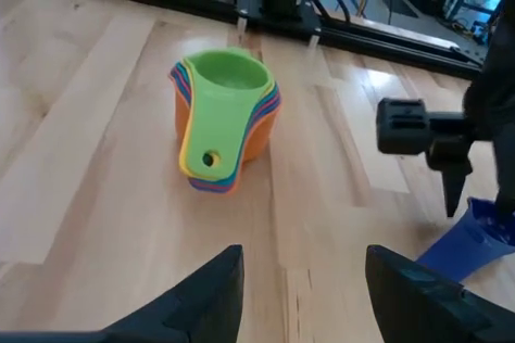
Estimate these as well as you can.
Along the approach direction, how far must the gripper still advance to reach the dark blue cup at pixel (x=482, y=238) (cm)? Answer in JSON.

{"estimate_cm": 15.5}

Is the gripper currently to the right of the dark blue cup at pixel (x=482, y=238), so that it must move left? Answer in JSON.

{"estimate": false}

